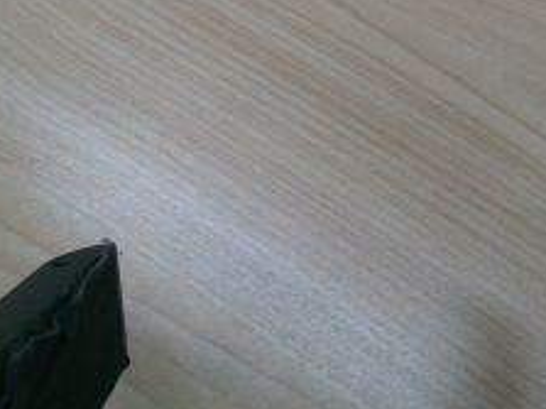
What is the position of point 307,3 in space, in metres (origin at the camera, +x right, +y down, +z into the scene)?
(0.010, -0.056, 0.152)

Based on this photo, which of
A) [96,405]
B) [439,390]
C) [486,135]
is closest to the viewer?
[96,405]

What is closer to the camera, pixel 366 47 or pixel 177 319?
pixel 177 319

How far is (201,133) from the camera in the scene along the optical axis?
5.38 inches

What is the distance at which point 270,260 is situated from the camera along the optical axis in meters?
0.12

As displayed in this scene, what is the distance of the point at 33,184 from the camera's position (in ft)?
0.43

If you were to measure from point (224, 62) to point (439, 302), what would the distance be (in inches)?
3.26

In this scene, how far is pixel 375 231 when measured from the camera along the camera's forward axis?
12.5 cm

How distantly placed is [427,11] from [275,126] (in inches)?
2.20

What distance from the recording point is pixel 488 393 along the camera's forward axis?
110mm

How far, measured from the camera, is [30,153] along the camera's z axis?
0.446 feet

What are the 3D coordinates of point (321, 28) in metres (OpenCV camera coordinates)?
(0.014, -0.048, 0.148)

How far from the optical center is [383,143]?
13.4cm

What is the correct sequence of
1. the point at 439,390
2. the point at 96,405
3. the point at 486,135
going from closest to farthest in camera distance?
the point at 96,405, the point at 439,390, the point at 486,135

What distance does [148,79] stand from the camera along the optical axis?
0.14 meters

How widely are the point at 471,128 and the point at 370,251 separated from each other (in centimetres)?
4.3

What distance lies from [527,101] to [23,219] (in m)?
0.13

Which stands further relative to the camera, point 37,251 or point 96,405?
point 37,251

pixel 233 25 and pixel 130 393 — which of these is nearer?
pixel 130 393

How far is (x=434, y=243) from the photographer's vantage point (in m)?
0.12

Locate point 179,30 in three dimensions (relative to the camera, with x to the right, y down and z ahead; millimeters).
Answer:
(-25, -47, 149)

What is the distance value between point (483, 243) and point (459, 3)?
7.1 centimetres

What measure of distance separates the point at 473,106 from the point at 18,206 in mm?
116
